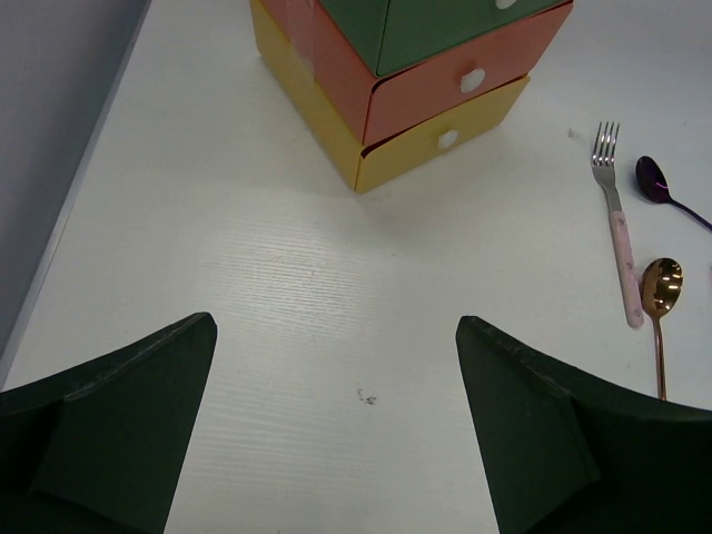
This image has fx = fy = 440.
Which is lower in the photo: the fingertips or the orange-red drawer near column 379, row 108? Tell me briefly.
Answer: In the photo, the fingertips appear lower than the orange-red drawer near column 379, row 108.
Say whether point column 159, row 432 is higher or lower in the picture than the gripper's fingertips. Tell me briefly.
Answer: Point column 159, row 432 is lower in the picture.
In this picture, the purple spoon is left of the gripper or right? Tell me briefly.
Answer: right
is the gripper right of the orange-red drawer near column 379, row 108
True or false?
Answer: false
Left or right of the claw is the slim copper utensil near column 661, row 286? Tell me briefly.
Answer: Right for the slim copper utensil near column 661, row 286.
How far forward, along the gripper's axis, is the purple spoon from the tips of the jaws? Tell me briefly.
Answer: About 26.9 centimetres, forward only.
